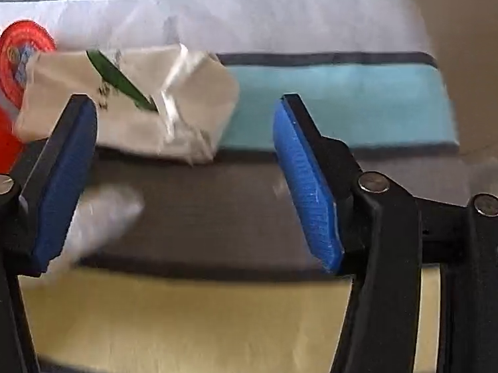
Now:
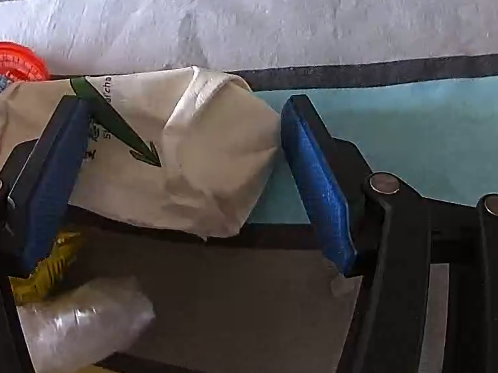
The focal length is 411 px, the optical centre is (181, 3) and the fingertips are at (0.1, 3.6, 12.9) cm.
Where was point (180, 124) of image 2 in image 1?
[175, 84]
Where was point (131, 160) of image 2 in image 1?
[135, 109]
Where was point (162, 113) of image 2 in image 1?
[159, 77]
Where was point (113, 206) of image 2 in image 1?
[118, 140]
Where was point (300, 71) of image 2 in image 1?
[248, 55]
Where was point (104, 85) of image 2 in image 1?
[115, 55]
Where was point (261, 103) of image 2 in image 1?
[227, 73]
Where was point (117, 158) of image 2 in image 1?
[124, 108]
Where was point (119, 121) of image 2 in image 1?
[126, 82]
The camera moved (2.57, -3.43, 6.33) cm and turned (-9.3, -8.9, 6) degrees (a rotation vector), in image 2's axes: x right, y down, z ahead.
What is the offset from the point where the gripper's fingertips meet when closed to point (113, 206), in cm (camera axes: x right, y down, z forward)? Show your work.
Same point in image 1: (118, 140)
Lens distortion: too large to triangulate
Depth by eye ≈ 11.0 cm
Right of the camera ≈ -2.0 cm
Down from the camera ≈ 6.0 cm
Offset = (right, down, depth) − fingertips = (-2.0, 6.0, 11.0) − (0.1, 3.6, 12.9) = (-2.1, 2.4, -1.9) cm
Between the fingers? maybe
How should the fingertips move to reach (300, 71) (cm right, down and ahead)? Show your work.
Same point in image 1: (248, 55)
Lens distortion: small
With the camera's turn undone = (248, 55) rotated by (9.3, 8.9, -6) degrees = (317, -22)
Disparity in y = -22 − 71 = -93 px
Pixels from centre = -22 − 3 = -25 px
Depth = (focal length × move down − pixels from centre × move ahead) / disparity = (411 × (-3.43) − (-25) × 6.33) / (-93) = (-1409.73 − (-158.25)) / (-93) = -1251.48 / (-93) = 13.5 cm
Right of the camera ≈ 4.1 cm
Down from the camera ≈ 2.3 cm
Offset = (right, down, depth) − fingertips = (4.1, 2.3, 13.5) − (0.1, 3.6, 12.9) = (4.0, -1.3, 0.6) cm
Between the fingers? maybe
